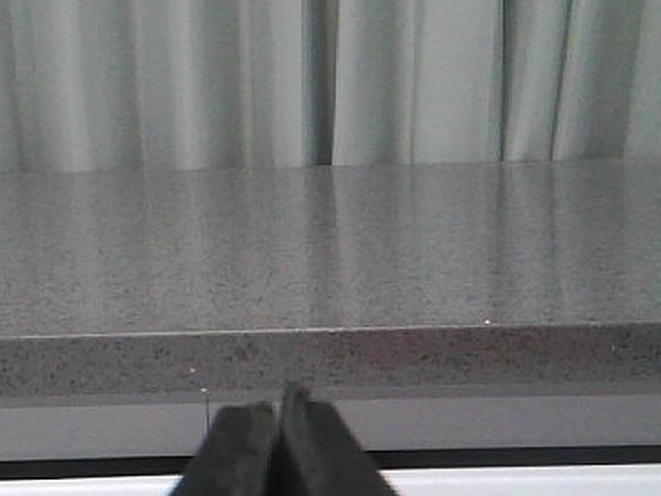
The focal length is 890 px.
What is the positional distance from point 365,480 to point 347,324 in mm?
461

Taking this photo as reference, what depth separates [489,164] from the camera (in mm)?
1107

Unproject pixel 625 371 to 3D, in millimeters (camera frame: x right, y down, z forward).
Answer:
(182, 77, 568)

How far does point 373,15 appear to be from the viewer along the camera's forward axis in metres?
1.030

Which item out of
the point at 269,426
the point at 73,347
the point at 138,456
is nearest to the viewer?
the point at 269,426

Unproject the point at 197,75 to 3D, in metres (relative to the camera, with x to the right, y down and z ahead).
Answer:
(-0.157, -0.203, 1.040)

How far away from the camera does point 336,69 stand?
1.045 meters

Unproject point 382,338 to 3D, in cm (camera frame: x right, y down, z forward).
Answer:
(3.2, 5.6, 54.9)

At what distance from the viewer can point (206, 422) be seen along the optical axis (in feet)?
1.852

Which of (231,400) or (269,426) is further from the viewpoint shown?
(231,400)

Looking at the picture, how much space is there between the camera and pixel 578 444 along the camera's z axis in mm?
590

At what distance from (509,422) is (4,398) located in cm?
32.1

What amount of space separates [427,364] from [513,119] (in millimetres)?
602

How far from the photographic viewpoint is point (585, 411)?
1.910 feet

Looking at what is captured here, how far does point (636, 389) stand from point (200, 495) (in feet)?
1.731

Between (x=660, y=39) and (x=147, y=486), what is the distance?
0.801 metres

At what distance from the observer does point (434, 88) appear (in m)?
1.055

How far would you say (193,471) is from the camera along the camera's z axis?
0.322 ft

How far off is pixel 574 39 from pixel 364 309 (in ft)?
1.984

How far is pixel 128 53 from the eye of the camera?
1.075 m

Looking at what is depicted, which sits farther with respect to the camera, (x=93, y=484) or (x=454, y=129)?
(x=454, y=129)

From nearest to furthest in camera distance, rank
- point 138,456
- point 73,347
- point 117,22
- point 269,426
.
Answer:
point 269,426 < point 73,347 < point 138,456 < point 117,22
